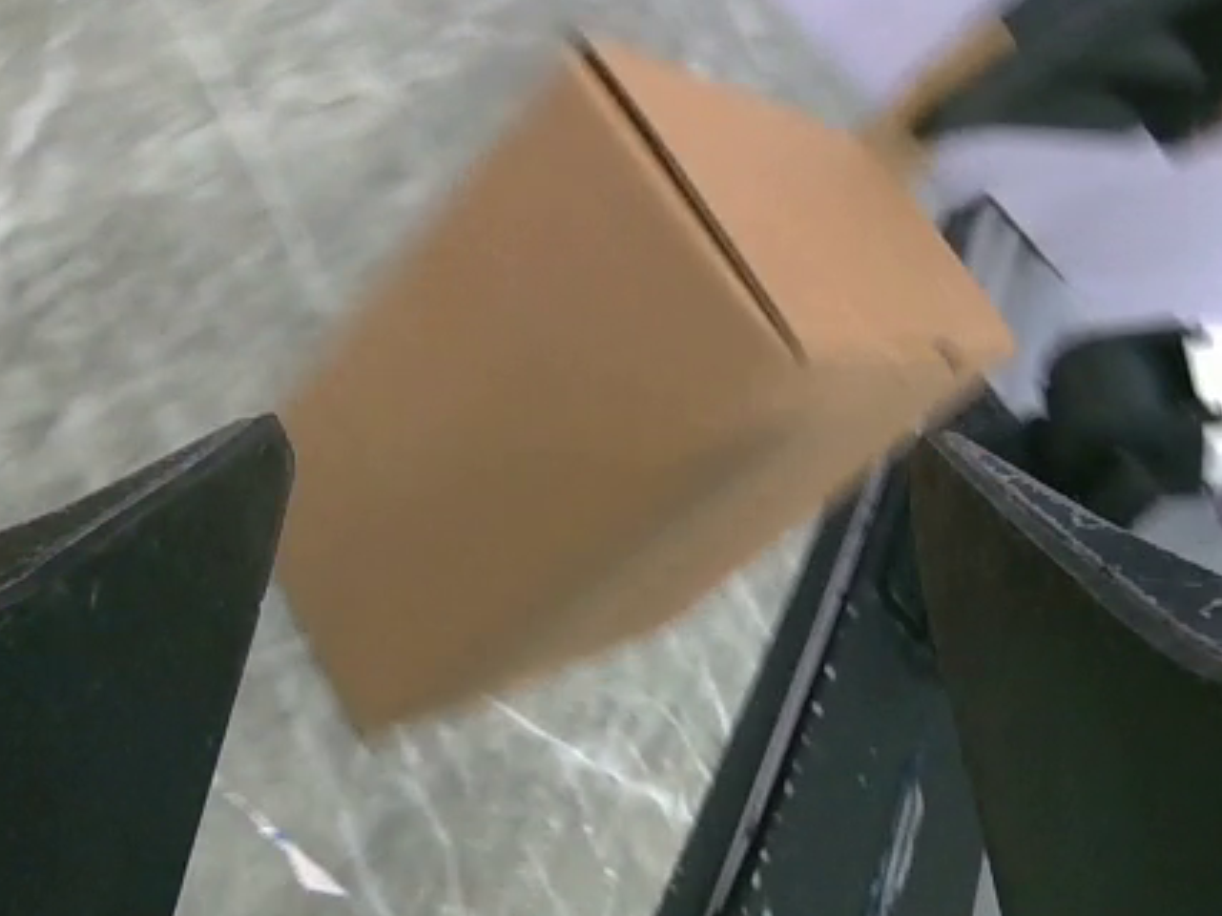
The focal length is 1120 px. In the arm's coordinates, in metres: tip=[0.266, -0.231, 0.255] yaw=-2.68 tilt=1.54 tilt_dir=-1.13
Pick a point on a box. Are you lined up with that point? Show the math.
Box: at (682, 310)
Spot straight below the gripper: (103, 805)
Error right in the image ≈ 0.007 m
Error up in the image ≈ 0.020 m
Image right, in the arm's axes = (cos(yaw), sin(yaw)) = (cos(-2.68), sin(-2.68)) = (-0.895, -0.445)
Image up, in the arm's axes = (-sin(yaw), cos(yaw)) = (0.445, -0.895)
Move = error right * image right + error up * image up = 0.007 * (-0.895, -0.445) + 0.020 * (0.445, -0.895) = (0.003, -0.021) m
Goal = tip + move = (0.266, -0.231) + (0.003, -0.021) = (0.269, -0.252) m
Length of the move = sqrt(0.003^2 + (-0.021)^2) = 0.021 m
Lined up (within 0.02 m)? 0.021 >= 0.02, so no
